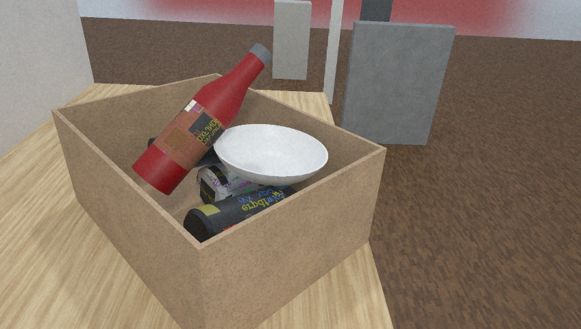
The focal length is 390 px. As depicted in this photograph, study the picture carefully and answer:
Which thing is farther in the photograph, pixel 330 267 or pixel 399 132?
pixel 399 132

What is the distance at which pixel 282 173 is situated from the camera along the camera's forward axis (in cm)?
54.7

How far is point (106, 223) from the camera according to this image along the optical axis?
1.858 feet

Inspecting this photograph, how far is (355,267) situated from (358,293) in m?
0.048

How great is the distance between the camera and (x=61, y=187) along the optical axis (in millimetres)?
699

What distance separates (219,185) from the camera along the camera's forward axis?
0.608 m

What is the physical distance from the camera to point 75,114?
604 millimetres

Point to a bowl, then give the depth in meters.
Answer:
(270,153), 0.592 meters

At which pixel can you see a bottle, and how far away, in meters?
(199, 124), 0.485 meters

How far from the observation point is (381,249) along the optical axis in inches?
58.80

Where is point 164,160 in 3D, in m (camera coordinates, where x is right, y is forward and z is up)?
(-0.156, 0.476, 0.005)

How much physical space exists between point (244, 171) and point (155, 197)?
0.282 metres

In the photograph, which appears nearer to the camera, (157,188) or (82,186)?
(157,188)

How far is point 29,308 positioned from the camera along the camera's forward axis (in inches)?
18.89

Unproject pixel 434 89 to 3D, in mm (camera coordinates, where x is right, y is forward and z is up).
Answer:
(780, 2087, 406)

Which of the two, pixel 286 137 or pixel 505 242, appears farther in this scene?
pixel 505 242

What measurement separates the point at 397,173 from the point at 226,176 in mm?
1514

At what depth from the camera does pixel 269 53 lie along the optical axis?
519 millimetres

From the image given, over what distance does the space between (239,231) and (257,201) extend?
0.088m
